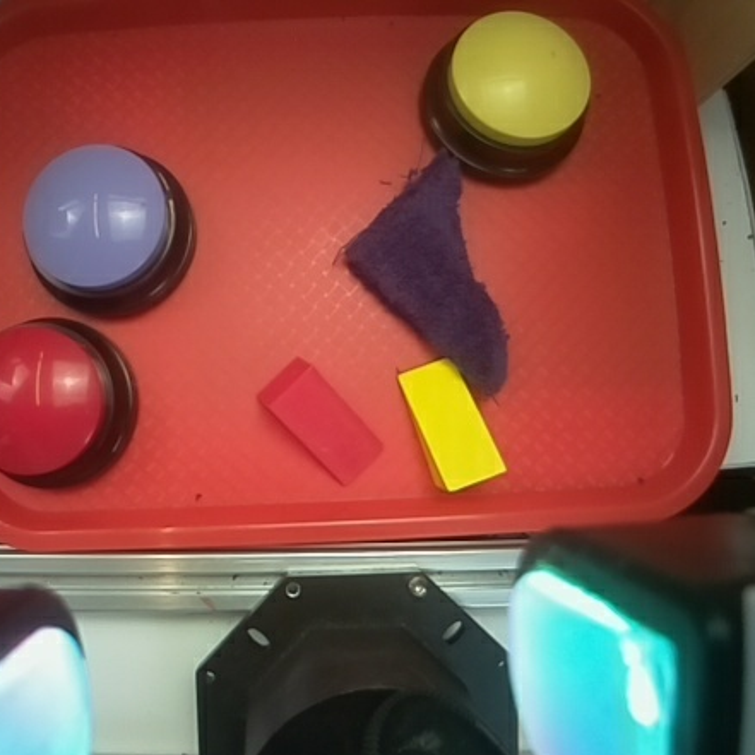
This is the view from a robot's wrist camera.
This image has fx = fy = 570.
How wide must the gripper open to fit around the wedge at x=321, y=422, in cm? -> About 3.1 centimeters
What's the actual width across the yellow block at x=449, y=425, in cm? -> About 3.2 centimeters
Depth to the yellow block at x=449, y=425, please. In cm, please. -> About 28.0 centimeters
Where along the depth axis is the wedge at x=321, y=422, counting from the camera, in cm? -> About 27.8 centimeters
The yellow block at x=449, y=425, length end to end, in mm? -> About 64 millimeters
